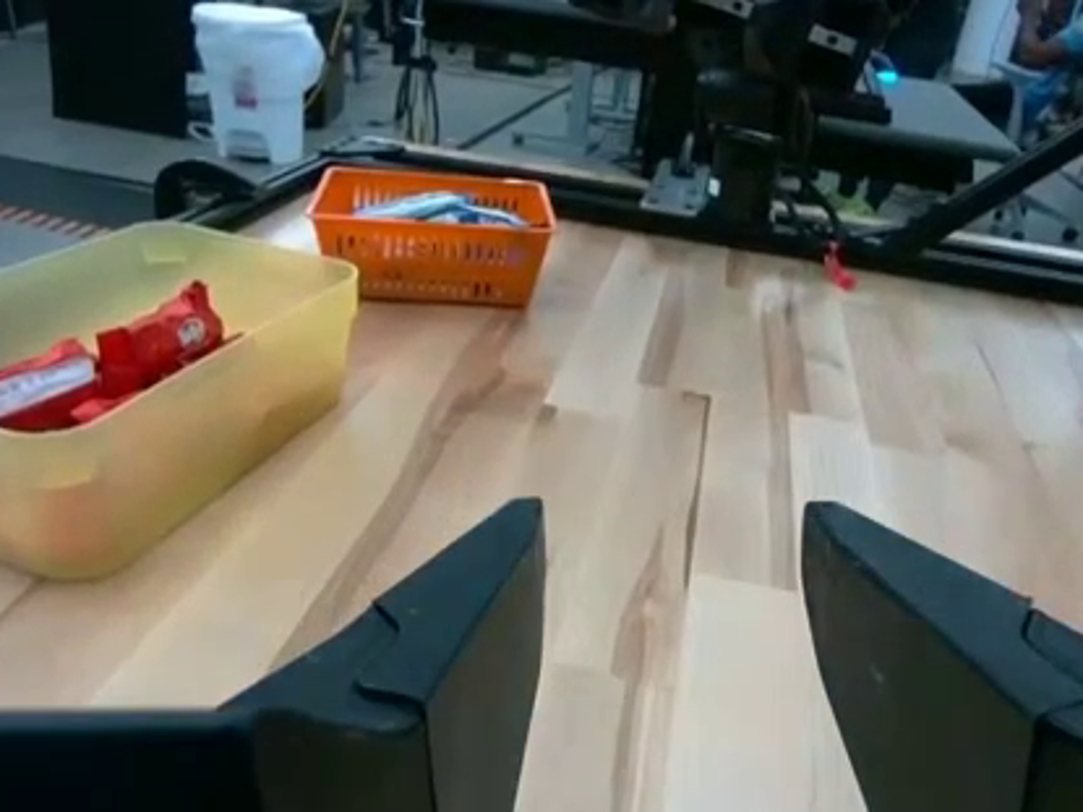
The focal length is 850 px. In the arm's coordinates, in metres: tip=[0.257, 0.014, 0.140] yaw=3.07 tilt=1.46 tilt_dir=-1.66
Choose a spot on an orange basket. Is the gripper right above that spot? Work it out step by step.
Orange basket: at (431, 225)
Spot straight below the gripper: below the image
Error right in the image ≈ -0.103 m
Error up in the image ≈ 0.412 m
Image right, in the arm's axes = (cos(yaw), sin(yaw)) = (cos(3.07), sin(3.07)) = (-0.997, 0.072)
Image up, in the arm's axes = (-sin(yaw), cos(yaw)) = (-0.072, -0.997)
Move = error right * image right + error up * image up = -0.103 * (-0.997, 0.072) + 0.412 * (-0.072, -0.997) = (0.073, -0.418) m
New position = tip + move = (0.257, 0.014) + (0.073, -0.418) = (0.330, -0.404) m
Length of the move = sqrt(0.073^2 + (-0.418)^2) = 0.424 m
Lined up (within 0.02 m)? 0.424 >= 0.02, so no
